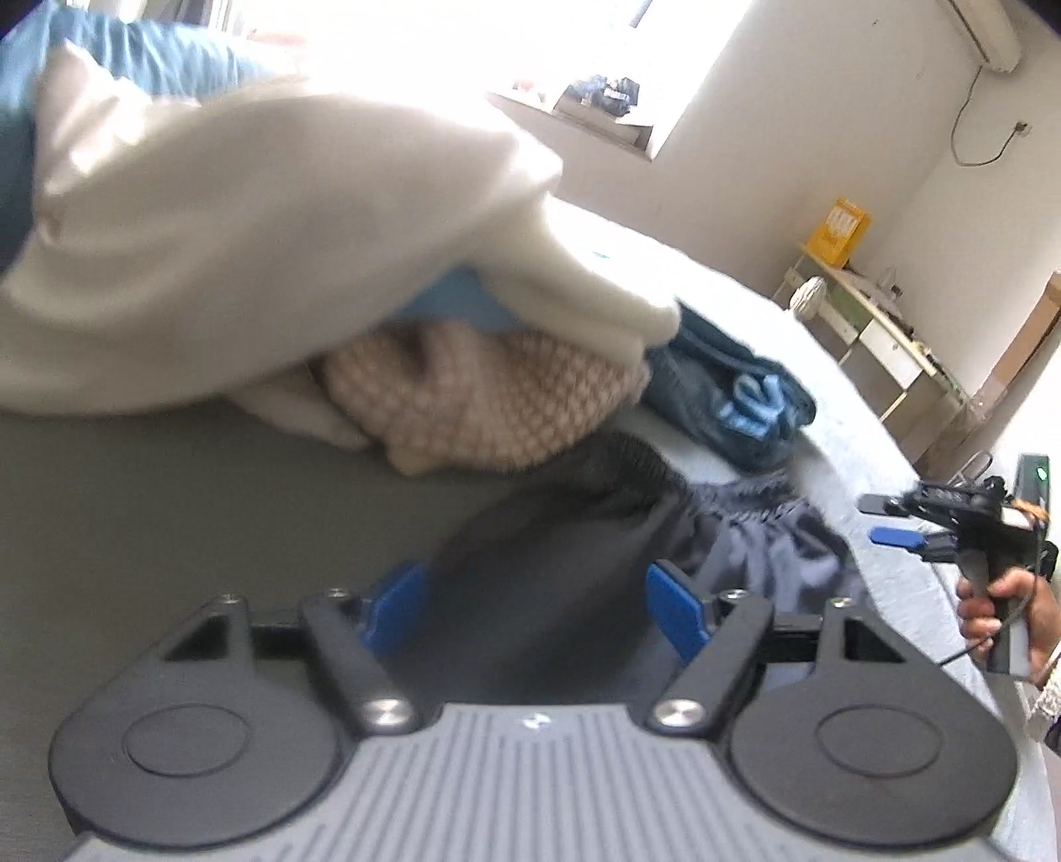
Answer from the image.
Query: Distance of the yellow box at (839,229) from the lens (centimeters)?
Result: I'd say 153.6 centimeters.
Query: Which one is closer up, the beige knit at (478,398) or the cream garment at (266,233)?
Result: Should be the cream garment.
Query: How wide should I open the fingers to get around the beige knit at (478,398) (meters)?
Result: I'd say 0.084 meters.
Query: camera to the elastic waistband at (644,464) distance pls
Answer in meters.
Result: Roughly 0.345 meters from the viewpoint.
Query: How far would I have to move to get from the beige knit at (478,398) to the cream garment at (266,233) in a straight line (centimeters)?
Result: roughly 15.3 centimeters
